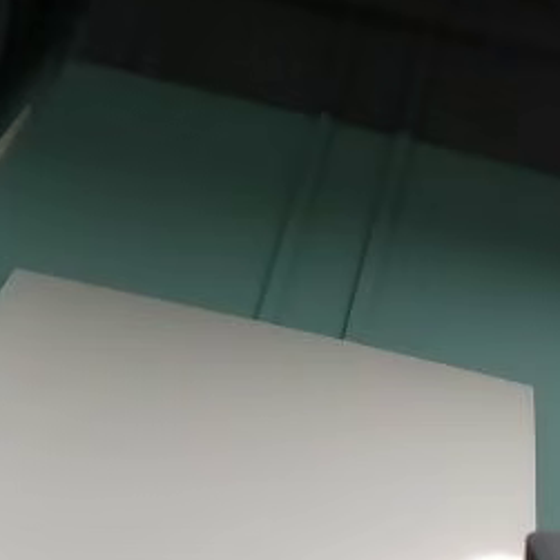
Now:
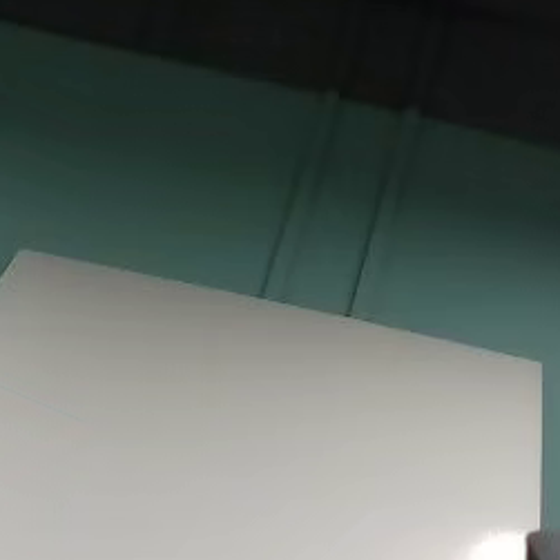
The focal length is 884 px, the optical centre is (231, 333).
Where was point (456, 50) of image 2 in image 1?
[447, 73]
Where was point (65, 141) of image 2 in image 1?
[62, 159]
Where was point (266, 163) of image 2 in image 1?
[262, 184]
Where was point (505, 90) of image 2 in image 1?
[495, 114]
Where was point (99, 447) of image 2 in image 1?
[103, 468]
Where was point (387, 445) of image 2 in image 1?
[387, 466]
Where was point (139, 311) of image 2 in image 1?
[140, 331]
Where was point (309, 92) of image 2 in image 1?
[303, 113]
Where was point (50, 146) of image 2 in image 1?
[47, 163]
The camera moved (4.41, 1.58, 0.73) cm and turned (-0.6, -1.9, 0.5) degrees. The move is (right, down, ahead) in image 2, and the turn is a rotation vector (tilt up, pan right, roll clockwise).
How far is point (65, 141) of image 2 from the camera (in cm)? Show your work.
Same point in image 1: (62, 159)
Lens distortion: small
Corrected for the turn = (62, 159) rotated by (0.6, 1.9, -0.5) degrees = (90, 152)
Parallax in x = 90 - 65 = 25 px
Pixels from centre = 90 - 231 = -141 px
Depth = (focal length * move right - pixels from centre * move ahead) / parallax = (884 * 4.41 - (-141) * 0.73) / 25 = (3898.44 - (-102.93)) / 25 = 4001.37 / 25 = 160.1 cm
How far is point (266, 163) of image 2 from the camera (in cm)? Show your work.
Same point in image 1: (262, 184)
Lens distortion: small
Corrected for the turn = (262, 184) rotated by (0.6, 1.9, -0.5) degrees = (290, 174)
Parallax in x = 290 - 266 = 24 px
Pixels from centre = 290 - 231 = 59 px
Depth = (focal length * move right - pixels from centre * move ahead) / parallax = (884 * 4.41 - 59 * 0.73) / 24 = (3898.44 - 43.07) / 24 = 3855.37 / 24 = 160.6 cm
